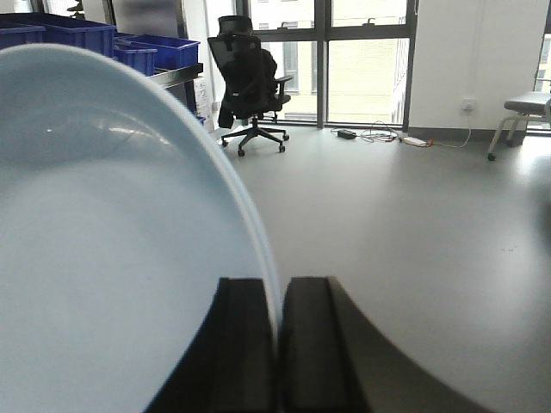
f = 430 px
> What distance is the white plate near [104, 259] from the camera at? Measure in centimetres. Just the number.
15.7
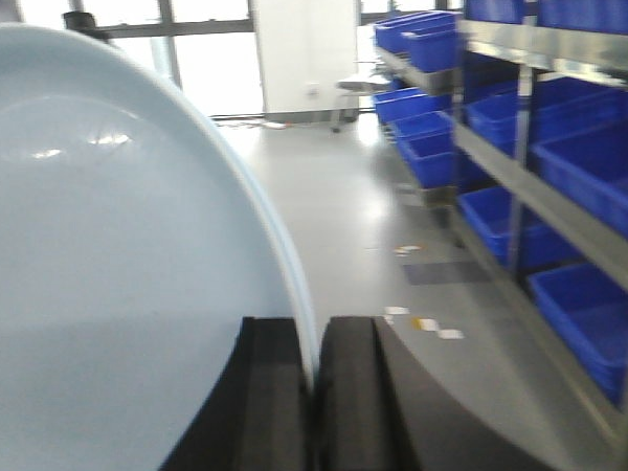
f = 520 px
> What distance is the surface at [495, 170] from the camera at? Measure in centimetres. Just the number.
180.3
